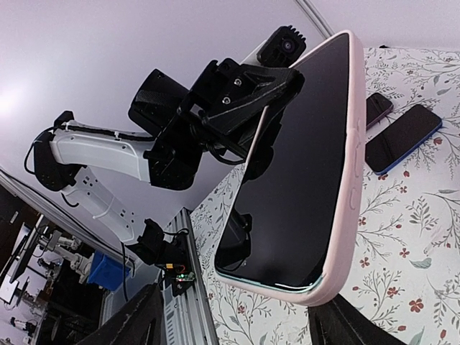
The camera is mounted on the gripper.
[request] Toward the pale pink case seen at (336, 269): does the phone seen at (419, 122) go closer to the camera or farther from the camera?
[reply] Closer.
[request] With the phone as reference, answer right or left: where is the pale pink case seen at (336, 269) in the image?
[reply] Left.
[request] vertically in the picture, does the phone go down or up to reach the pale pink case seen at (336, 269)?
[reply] Down.
